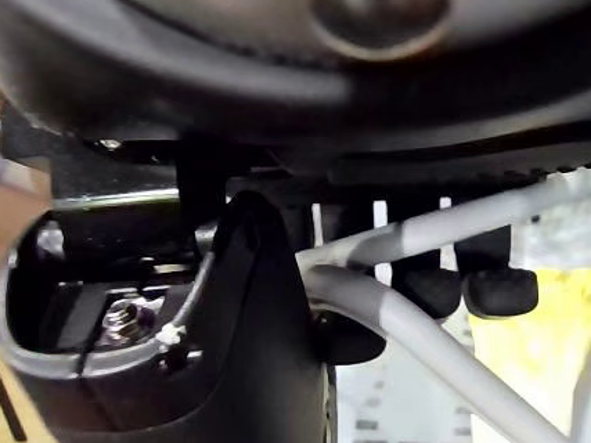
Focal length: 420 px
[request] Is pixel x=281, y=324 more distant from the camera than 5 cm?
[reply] Yes.
